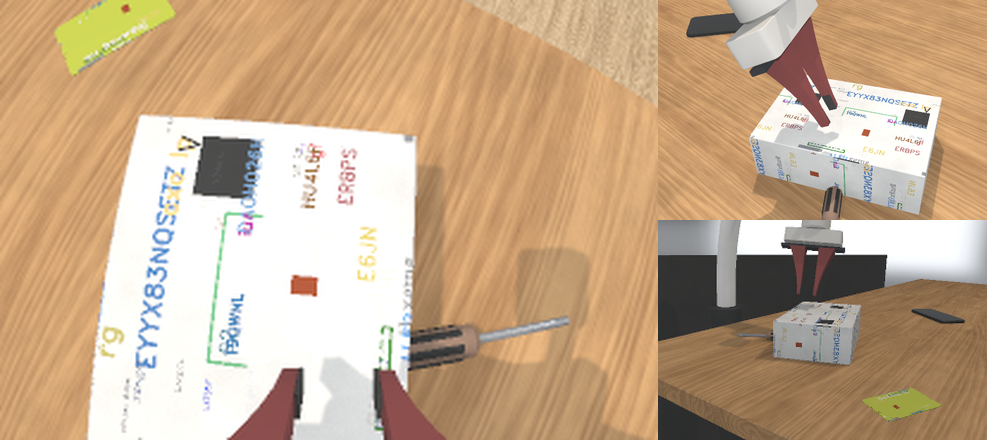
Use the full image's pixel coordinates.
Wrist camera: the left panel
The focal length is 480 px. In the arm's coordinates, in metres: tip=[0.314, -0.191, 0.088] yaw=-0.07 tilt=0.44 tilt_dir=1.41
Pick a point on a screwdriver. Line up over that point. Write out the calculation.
Screwdriver: at (463, 342)
Going straight down, the gripper lands at: (335, 377)
Gap right in the picture ~ 0.067 m
Gap up in the picture ~ 0.015 m
Picture right, in the arm's axes = (cos(yaw), sin(yaw)) = (cos(-0.07), sin(-0.07)) = (0.998, -0.070)
Picture up, in the arm's axes = (-sin(yaw), cos(yaw)) = (0.070, 0.998)
Move = gap right * picture right + gap up * picture up = 0.067 * (0.998, -0.070) + 0.015 * (0.070, 0.998) = (0.068, 0.010) m
New position = tip + move = (0.314, -0.191) + (0.068, 0.010) = (0.382, -0.181) m
Distance to move = sqrt(0.068**2 + 0.010**2) = 0.069 m
Lined up before the move (within 0.02 m)? 0.069 >= 0.02, so no
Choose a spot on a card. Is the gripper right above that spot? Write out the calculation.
Card: at (113, 24)
Going straight down, the gripper lands at: (335, 377)
Gap right in the picture ~ -0.164 m
Gap up in the picture ~ 0.225 m
Picture right, in the arm's axes = (cos(yaw), sin(yaw)) = (cos(-0.07), sin(-0.07)) = (0.998, -0.070)
Picture up, in the arm's axes = (-sin(yaw), cos(yaw)) = (0.070, 0.998)
Move = gap right * picture right + gap up * picture up = -0.164 * (0.998, -0.070) + 0.225 * (0.070, 0.998) = (-0.148, 0.236) m
New position = tip + move = (0.314, -0.191) + (-0.148, 0.236) = (0.166, 0.045) m
Distance to move = sqrt((-0.148)**2 + 0.236**2) = 0.279 m
Lined up (within 0.02 m)? 0.279 >= 0.02, so no
